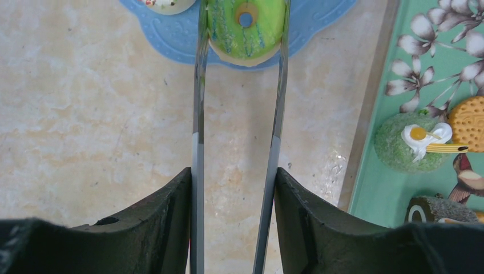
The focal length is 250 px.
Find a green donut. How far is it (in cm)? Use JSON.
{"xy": [249, 44], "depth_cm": 16.9}
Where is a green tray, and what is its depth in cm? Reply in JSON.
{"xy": [385, 188], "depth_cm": 23.4}
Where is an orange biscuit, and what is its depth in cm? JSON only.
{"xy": [466, 118], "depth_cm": 20.9}
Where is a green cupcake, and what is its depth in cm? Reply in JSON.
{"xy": [395, 154], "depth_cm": 20.8}
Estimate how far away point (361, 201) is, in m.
0.239
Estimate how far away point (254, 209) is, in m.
0.258
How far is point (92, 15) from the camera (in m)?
0.270
